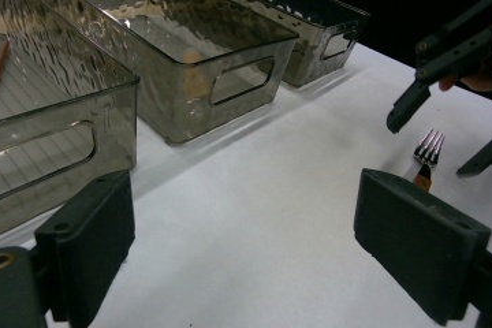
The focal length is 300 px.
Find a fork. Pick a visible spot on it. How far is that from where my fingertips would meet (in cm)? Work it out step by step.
Where the fingertips would meet: at (248, 181), depth: about 11.2 cm
Fork: at (427, 151), depth: about 32.4 cm
Ahead = object depth - fingertip depth = 32.4 - 11.2 = 21.2 cm
Right of the fingertips: about 21.8 cm
Down from the fingertips: about -2.1 cm
Straight-line distance = sqrt(ahead^2 + right^2 + down^2) = sqrt(21.2^2 + 21.8^2 + (-2.1)^2) = 30.5 cm
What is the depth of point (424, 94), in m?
0.23
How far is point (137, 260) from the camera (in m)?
0.18
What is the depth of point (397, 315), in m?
0.18
